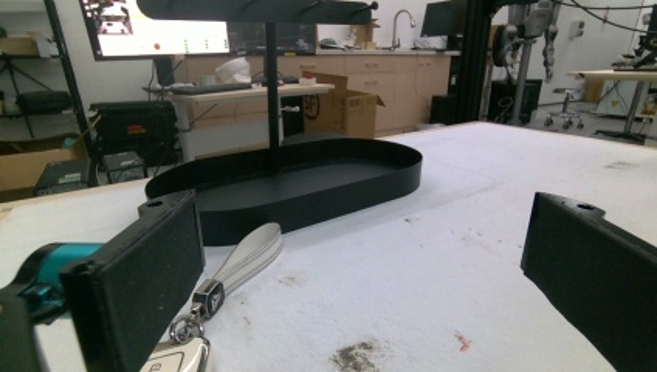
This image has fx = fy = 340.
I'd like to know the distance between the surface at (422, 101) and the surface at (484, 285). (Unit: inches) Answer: about 127.7 in
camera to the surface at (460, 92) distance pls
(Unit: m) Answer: about 1.517 m
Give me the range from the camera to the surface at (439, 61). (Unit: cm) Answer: about 319.3 cm
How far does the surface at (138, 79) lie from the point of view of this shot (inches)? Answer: about 105.0 in
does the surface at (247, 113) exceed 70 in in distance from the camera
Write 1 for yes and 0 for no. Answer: 1
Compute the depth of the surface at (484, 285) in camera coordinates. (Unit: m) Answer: about 0.211 m
